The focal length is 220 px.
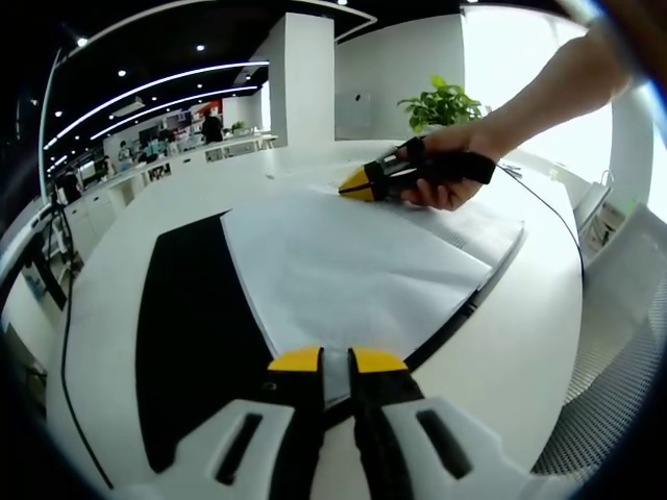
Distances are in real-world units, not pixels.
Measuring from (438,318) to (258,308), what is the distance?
0.421 ft

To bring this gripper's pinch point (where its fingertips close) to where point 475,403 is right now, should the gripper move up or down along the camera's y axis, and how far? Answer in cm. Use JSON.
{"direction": "down", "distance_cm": 3.1}

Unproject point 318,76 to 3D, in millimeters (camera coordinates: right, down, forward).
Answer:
(-234, -2293, 2243)

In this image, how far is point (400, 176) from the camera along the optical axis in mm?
265

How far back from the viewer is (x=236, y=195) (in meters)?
0.38

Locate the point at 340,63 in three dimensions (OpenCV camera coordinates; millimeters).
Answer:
(77, -3364, 2900)

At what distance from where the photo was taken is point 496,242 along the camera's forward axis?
0.20 m

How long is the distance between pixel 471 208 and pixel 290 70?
2887mm

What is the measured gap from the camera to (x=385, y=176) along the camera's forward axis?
27.2 cm

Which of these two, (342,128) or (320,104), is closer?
(320,104)

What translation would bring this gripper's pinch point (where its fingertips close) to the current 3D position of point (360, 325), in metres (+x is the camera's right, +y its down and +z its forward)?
(0.012, -0.009, 0.021)

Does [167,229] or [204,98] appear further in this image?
[204,98]

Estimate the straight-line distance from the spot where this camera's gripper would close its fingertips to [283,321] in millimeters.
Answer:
48

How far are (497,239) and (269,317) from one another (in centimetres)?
25.5

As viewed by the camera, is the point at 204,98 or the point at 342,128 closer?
the point at 342,128

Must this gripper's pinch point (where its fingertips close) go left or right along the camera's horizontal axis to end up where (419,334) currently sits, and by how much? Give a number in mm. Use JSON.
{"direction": "right", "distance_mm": 50}

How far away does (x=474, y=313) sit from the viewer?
141 millimetres

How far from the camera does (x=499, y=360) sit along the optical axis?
10.3 centimetres

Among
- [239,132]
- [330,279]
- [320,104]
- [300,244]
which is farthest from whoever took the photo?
[239,132]

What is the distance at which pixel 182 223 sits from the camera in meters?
0.29

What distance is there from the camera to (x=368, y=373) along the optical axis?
82mm

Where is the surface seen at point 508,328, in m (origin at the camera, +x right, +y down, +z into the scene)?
(0.133, 0.061, 0.123)

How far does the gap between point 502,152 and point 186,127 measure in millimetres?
5295

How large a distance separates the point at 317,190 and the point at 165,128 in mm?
5111

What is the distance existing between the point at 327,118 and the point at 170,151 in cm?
230.2

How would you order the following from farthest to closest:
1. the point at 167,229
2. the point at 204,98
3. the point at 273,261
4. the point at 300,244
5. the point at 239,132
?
the point at 204,98 → the point at 239,132 → the point at 167,229 → the point at 300,244 → the point at 273,261

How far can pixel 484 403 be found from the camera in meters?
0.08
